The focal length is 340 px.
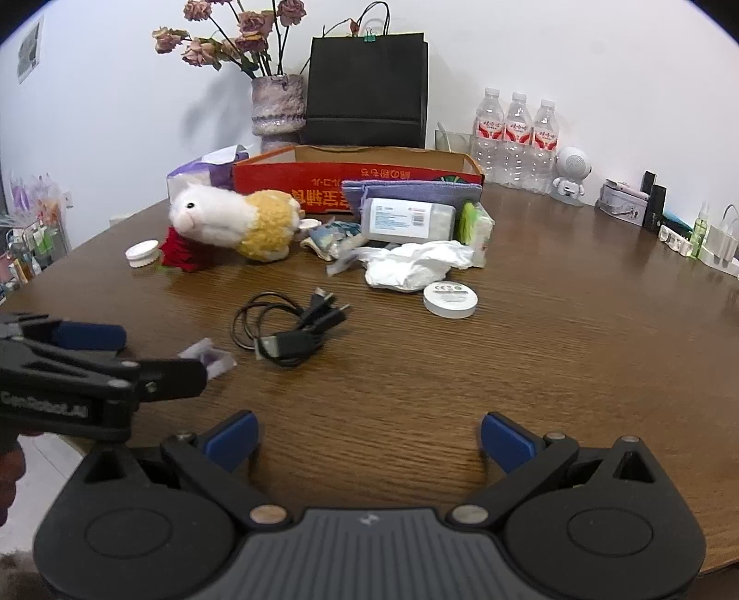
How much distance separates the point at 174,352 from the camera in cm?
20.2

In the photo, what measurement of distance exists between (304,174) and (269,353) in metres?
0.297

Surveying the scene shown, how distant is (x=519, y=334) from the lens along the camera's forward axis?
0.741ft

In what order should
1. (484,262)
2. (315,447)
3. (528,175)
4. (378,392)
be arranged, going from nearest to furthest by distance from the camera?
(315,447)
(378,392)
(484,262)
(528,175)

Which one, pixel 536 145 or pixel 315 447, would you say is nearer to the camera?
pixel 315 447

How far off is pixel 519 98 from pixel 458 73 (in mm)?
149

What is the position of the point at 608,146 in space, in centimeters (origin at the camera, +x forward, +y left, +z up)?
(57.0, -55.7, 43.8)

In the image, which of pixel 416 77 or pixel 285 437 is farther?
pixel 416 77

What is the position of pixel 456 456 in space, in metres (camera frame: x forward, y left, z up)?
(0.149, -0.040, -0.058)

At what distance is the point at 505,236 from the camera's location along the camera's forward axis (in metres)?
0.388

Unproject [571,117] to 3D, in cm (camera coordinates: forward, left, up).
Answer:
(56.6, -45.5, 49.1)

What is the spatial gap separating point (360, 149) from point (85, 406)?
1.961 feet

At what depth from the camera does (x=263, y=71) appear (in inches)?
22.40

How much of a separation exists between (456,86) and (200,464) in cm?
82.7

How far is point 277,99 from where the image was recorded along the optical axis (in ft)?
1.989

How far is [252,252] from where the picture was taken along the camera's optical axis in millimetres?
285

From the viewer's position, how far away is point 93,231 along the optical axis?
1.133 m

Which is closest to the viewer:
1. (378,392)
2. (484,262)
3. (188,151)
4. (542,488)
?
(542,488)

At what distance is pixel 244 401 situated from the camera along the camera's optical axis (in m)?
0.173

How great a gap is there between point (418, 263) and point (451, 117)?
620mm

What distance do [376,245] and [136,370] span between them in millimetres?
262

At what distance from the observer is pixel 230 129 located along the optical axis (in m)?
0.782

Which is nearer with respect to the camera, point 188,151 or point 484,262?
point 484,262
